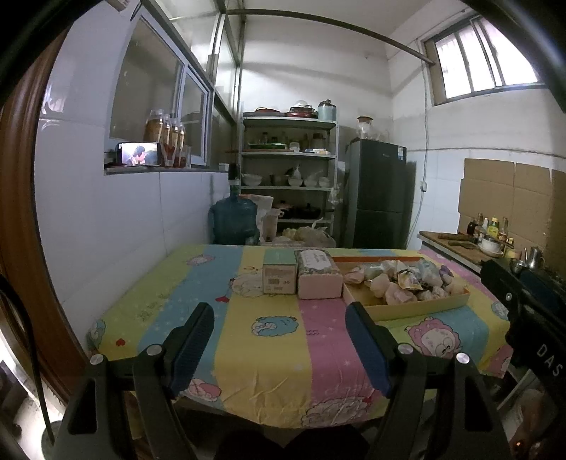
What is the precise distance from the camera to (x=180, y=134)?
67.2 cm

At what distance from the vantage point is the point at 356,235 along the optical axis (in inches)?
84.61

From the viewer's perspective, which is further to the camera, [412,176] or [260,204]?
[412,176]

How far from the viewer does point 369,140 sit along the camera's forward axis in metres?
1.82

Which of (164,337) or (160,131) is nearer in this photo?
(164,337)

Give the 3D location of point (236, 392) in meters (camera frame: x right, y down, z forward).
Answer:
(-0.061, 0.197, 0.239)

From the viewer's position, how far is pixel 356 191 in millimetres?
2038

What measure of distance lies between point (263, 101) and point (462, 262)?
2.52 meters

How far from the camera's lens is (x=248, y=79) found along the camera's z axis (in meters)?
2.05

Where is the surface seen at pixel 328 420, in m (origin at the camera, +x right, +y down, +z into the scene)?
(0.079, 0.294, 0.272)

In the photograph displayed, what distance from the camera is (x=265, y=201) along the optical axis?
1575 millimetres

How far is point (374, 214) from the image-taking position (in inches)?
82.21

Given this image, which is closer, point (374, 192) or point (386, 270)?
point (386, 270)

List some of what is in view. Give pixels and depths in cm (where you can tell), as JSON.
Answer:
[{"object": "metal shelf rack", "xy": [288, 188], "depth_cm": 215.6}, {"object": "shallow cardboard tray", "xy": [421, 310], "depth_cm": 33.7}, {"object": "label", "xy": [315, 260], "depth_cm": 45.3}, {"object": "striped cartoon cloth", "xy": [276, 354], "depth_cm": 27.4}, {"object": "blue water jug", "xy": [234, 219]}, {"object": "smaller green-topped box", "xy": [279, 274], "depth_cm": 41.8}]

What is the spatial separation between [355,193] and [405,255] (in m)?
1.55

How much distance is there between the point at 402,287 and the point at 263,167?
2.19 m

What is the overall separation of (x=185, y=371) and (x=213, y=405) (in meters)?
0.25

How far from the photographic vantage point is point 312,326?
338 millimetres
